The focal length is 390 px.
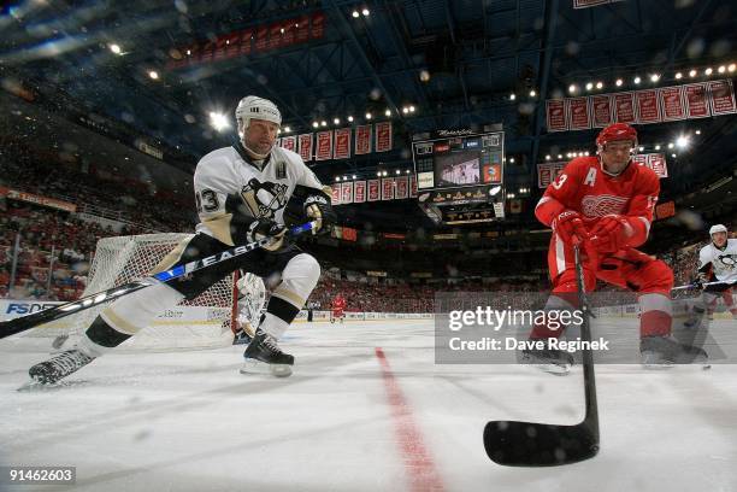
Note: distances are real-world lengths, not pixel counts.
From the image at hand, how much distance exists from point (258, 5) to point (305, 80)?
3083 millimetres

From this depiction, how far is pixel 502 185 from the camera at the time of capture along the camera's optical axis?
410 inches

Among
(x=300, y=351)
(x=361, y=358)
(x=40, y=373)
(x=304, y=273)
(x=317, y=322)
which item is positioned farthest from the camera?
(x=317, y=322)

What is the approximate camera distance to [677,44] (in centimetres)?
1121

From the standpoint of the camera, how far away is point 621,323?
9.66m

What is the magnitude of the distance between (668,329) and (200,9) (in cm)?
1180

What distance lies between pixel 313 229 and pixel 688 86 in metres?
11.4

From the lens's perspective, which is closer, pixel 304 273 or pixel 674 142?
pixel 304 273

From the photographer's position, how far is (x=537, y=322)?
2320mm

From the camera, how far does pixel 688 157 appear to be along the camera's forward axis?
19.3 meters

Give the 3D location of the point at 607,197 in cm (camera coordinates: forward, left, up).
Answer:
(245, -149, 30)

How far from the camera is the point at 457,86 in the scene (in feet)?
47.4

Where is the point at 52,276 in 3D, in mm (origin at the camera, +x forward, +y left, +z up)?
(7137, 5769, -560)

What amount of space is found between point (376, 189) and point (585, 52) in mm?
7981

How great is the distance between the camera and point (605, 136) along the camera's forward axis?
7.74ft

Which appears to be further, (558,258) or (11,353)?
(11,353)

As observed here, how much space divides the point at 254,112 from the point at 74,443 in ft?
5.86

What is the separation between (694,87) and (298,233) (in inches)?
454

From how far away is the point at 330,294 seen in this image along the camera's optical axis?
23.1 metres

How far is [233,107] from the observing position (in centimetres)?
1422

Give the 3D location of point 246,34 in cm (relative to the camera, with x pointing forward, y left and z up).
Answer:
(1037, 324, 560)

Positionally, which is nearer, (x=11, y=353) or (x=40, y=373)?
(x=40, y=373)

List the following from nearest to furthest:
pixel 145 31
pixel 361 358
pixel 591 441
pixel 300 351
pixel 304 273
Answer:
pixel 591 441
pixel 304 273
pixel 361 358
pixel 300 351
pixel 145 31
